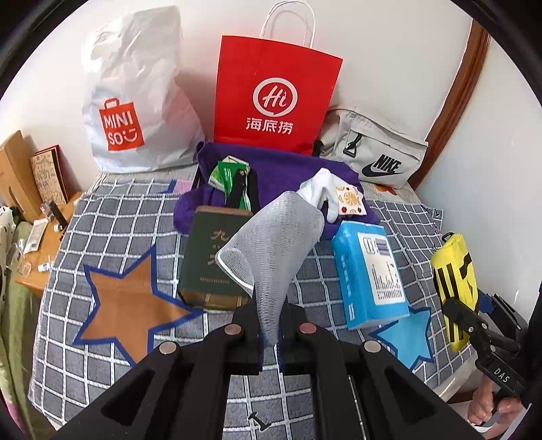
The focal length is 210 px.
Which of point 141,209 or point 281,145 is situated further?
point 281,145

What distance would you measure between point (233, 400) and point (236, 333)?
18.9cm

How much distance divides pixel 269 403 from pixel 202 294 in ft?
0.511

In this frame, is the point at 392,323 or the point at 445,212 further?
the point at 445,212

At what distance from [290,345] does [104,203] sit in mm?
393

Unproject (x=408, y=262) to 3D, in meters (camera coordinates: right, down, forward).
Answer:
(0.287, 0.055, 0.355)

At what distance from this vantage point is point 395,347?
0.816 feet

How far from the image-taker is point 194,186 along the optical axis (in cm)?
33.0

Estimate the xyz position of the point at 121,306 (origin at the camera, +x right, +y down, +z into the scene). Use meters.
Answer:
(-0.195, 0.094, 0.215)

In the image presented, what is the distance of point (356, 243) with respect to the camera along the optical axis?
285 millimetres

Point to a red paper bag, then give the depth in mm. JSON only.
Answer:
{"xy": [274, 98], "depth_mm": 337}

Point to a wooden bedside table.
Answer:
(37, 257)

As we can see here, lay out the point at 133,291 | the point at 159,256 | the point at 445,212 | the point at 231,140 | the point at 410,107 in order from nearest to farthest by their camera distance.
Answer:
1. the point at 133,291
2. the point at 159,256
3. the point at 231,140
4. the point at 410,107
5. the point at 445,212

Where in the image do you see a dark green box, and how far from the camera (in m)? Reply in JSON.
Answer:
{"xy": [210, 257], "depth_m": 0.223}

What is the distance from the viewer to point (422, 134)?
53.0 centimetres

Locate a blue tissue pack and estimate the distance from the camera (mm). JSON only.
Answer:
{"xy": [369, 278], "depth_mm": 253}

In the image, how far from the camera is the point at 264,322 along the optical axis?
0.257 ft

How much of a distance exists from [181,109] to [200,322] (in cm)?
34.4

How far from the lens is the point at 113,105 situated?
212mm

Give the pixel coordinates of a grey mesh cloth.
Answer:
(271, 244)

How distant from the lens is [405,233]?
0.420 metres

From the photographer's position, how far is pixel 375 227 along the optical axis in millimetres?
313

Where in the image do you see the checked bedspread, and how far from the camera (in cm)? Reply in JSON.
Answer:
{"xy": [102, 220], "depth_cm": 27.9}
